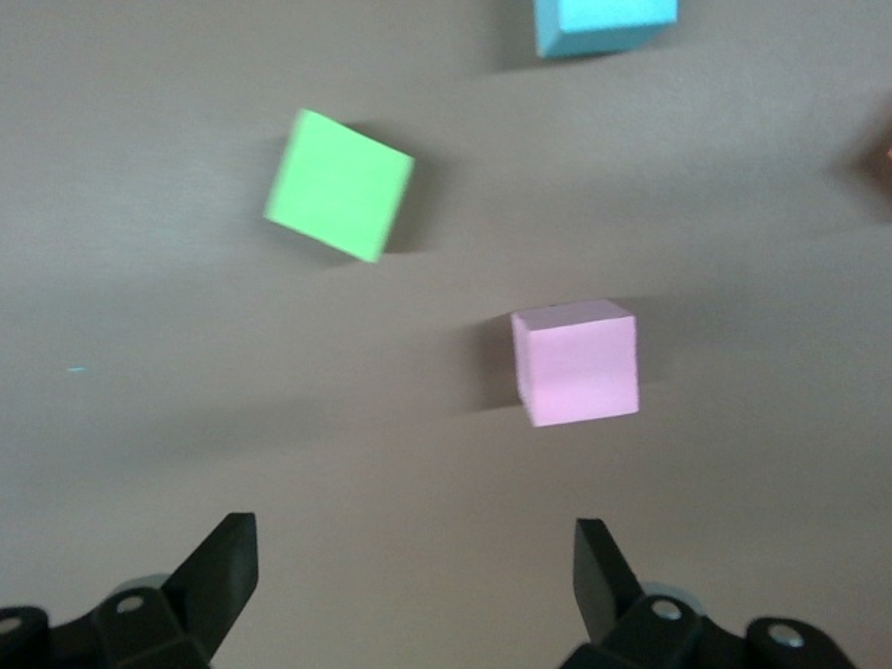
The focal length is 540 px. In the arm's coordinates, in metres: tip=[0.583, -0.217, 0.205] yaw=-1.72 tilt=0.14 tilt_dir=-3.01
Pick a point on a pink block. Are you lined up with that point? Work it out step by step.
Pink block: at (574, 349)
Where the gripper would land: (423, 365)
Offset right in the image ≈ 0.088 m
Offset up in the image ≈ 0.022 m
Image right, in the arm's axes = (cos(yaw), sin(yaw)) = (cos(-1.72), sin(-1.72)) = (-0.149, -0.989)
Image up, in the arm's axes = (-sin(yaw), cos(yaw)) = (0.989, -0.149)
Move = offset right × image right + offset up × image up = 0.088 × (-0.149, -0.989) + 0.022 × (0.989, -0.149) = (0.009, -0.090) m
Goal = tip + move = (0.583, -0.217) + (0.009, -0.090) = (0.592, -0.307) m
Length of the move = √(0.009² + (-0.090)²) = 0.090 m
Lined up (within 0.02 m)? 0.090 ≥ 0.02, so no
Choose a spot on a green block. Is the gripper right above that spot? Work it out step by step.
Green block: at (339, 187)
Where the gripper would land: (423, 365)
Offset right in the image ≈ -0.040 m
Offset up in the image ≈ 0.113 m
Image right, in the arm's axes = (cos(yaw), sin(yaw)) = (cos(-1.72), sin(-1.72)) = (-0.149, -0.989)
Image up, in the arm's axes = (-sin(yaw), cos(yaw)) = (0.989, -0.149)
Move = offset right × image right + offset up × image up = -0.040 × (-0.149, -0.989) + 0.113 × (0.989, -0.149) = (0.118, 0.023) m
Goal = tip + move = (0.583, -0.217) + (0.118, 0.023) = (0.701, -0.194) m
Length of the move = √(0.118² + 0.023²) = 0.120 m
Lined up (within 0.02 m)? 0.120 ≥ 0.02, so no
